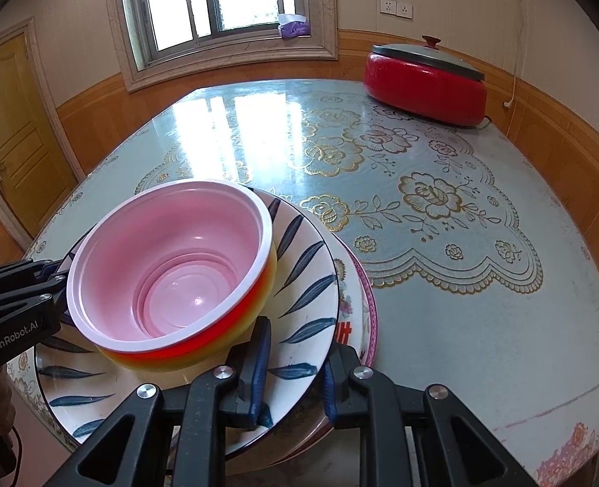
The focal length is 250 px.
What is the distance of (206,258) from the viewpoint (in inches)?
6.04

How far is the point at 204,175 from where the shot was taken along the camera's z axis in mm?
324

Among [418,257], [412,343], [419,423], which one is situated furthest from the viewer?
[418,257]

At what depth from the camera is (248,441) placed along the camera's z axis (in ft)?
0.214

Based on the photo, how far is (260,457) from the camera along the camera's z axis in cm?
8.2

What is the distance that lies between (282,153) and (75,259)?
30.3 centimetres

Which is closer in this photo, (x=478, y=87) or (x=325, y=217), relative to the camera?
(x=325, y=217)

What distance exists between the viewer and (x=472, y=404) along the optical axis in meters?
0.125

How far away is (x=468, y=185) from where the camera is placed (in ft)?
0.972

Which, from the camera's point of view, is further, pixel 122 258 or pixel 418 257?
pixel 418 257

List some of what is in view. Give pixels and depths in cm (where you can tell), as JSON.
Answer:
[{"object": "pink-rimmed plate", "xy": [369, 299], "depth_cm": 15.4}, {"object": "leaf-patterned plate", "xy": [310, 282]}]

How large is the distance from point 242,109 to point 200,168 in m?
0.263

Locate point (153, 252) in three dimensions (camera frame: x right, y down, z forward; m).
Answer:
(-0.095, 0.005, 0.146)

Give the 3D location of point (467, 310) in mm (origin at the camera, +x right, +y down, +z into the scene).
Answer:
(146, 55, 178)

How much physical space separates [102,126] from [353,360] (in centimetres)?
237.9

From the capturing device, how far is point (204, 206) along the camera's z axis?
0.497 feet

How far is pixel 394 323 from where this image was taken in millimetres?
177

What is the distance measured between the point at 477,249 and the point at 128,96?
2.072m
